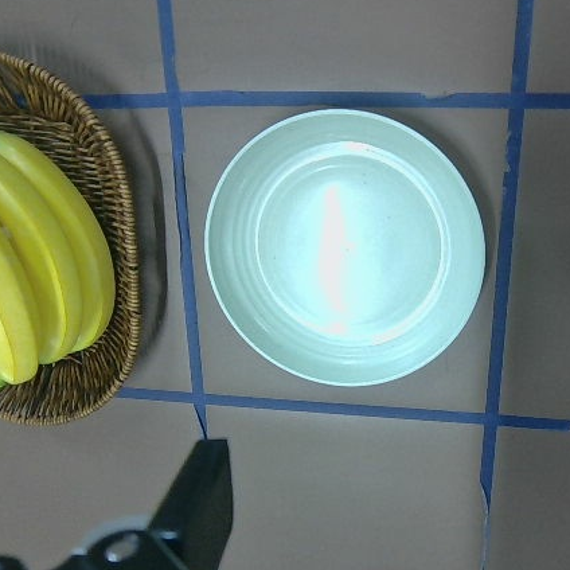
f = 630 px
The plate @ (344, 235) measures 20 cm across.
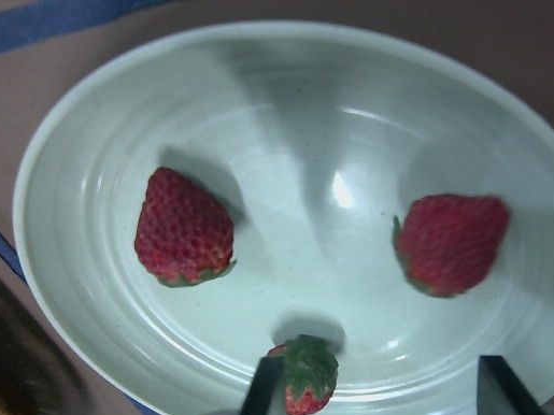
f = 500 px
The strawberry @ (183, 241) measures 3 cm across.
